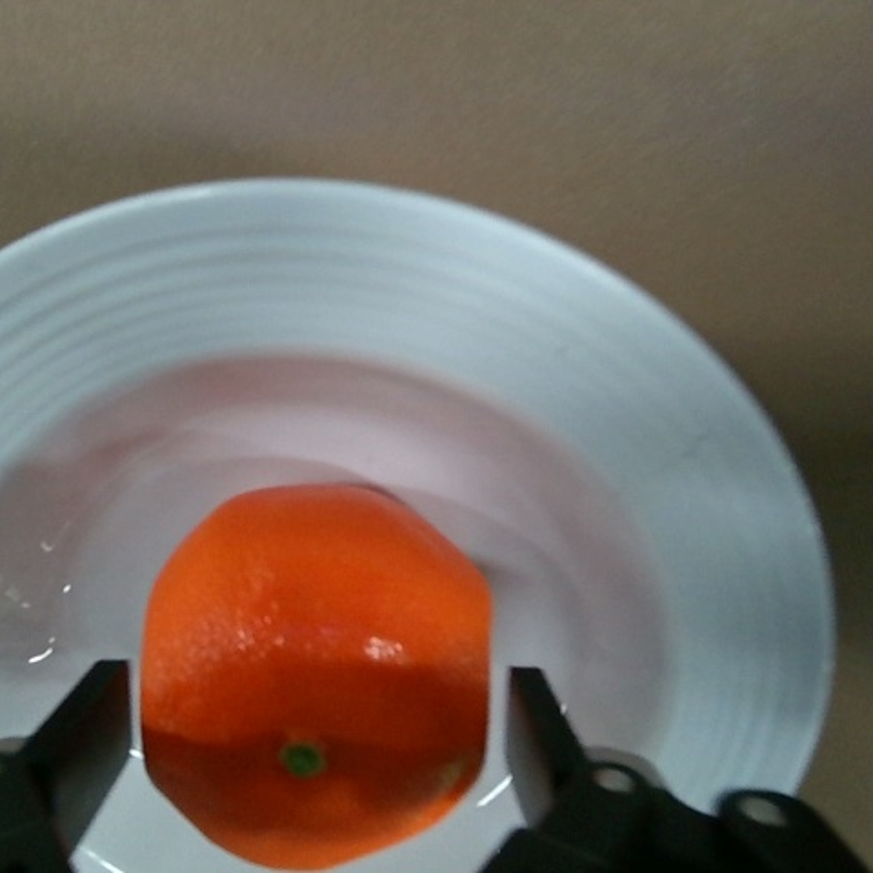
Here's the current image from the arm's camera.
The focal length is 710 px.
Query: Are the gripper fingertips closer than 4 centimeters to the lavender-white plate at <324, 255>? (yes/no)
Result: no
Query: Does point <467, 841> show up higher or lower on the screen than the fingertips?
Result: lower
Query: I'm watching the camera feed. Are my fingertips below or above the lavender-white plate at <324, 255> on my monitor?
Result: below
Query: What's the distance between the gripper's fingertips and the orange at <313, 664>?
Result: ~0.048 meters
